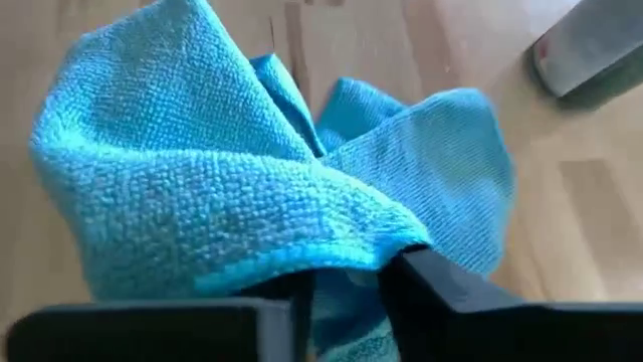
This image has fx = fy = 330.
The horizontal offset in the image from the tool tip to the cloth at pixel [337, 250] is 0.007 m left.
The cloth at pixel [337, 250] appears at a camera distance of 0.075 m.
